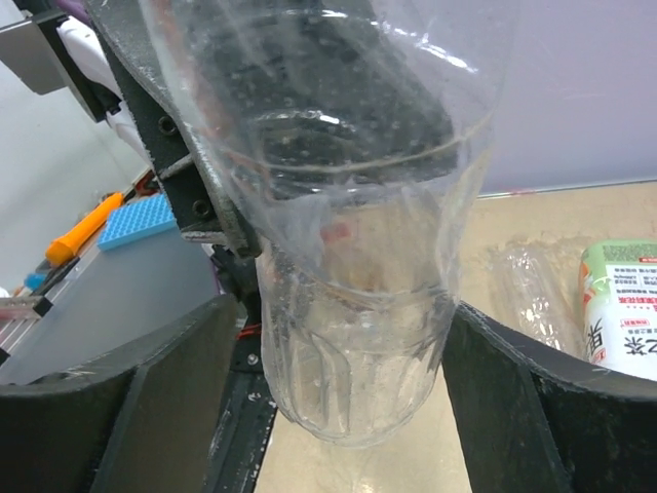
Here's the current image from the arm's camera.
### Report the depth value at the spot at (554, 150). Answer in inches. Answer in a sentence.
It's about 25.2 in away.

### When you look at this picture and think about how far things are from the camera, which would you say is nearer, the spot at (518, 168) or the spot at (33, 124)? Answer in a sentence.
The spot at (518, 168) is closer.

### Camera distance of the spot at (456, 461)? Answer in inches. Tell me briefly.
15.0 in.

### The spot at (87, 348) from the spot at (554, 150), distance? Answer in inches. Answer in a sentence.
My estimate is 31.6 in.

